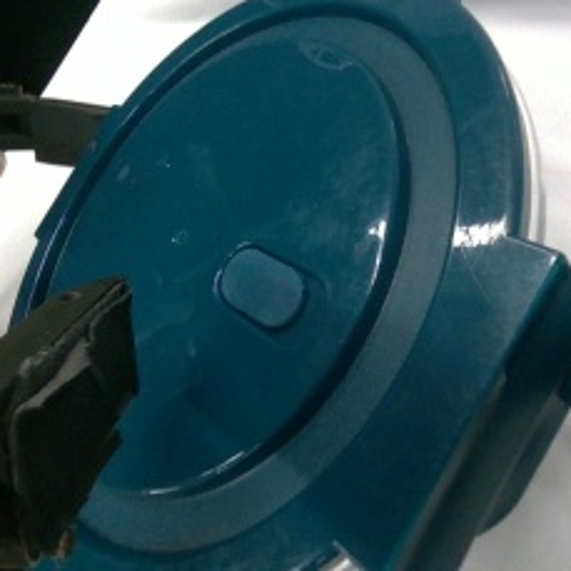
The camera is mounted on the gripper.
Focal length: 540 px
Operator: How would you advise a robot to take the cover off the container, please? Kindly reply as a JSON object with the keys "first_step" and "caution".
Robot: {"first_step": "Steady the container and release the side clips one at a time", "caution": "Lift the cover gently and keep the container level in case there is something inside"}
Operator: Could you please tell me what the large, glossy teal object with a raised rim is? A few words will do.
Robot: A food container lid
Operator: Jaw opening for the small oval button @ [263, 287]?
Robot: Approximately 0.011 metres.
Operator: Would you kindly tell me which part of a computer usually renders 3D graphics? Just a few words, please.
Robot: The graphics card (GPU)
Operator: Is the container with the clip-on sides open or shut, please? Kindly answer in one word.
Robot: Shut
